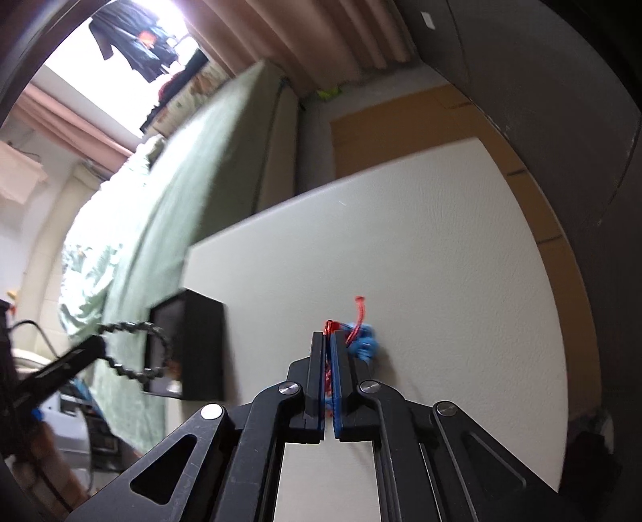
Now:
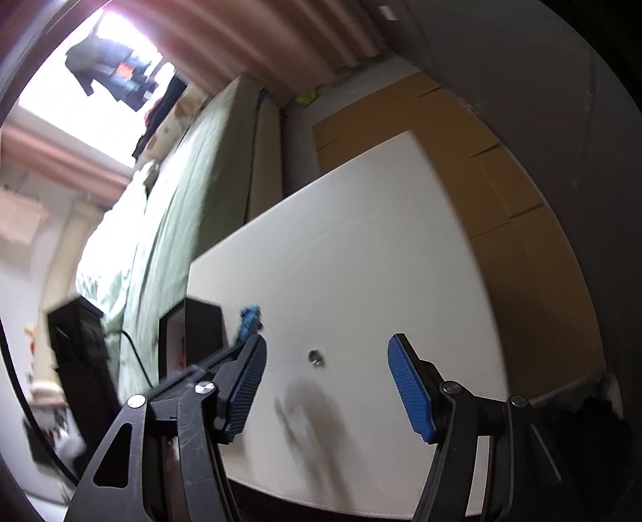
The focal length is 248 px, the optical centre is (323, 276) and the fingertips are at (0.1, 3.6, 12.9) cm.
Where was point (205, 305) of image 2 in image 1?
[207, 304]
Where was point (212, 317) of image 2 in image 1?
[213, 315]
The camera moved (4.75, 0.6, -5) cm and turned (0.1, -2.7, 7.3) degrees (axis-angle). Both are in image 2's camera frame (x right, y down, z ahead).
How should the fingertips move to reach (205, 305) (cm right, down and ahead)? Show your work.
In image 1: (207, 304)
Lens distortion: too large to triangulate
Depth by eye ≈ 30.7 cm
Right of the camera ≈ -15.9 cm
Down from the camera ≈ 3.9 cm
From the fingertips = (right, down, depth) - fingertips = (-15.9, 3.9, 30.7) - (0.1, 3.6, 12.9) = (-16.0, 0.3, 17.8) cm
Is that point where the fingertips would close? no
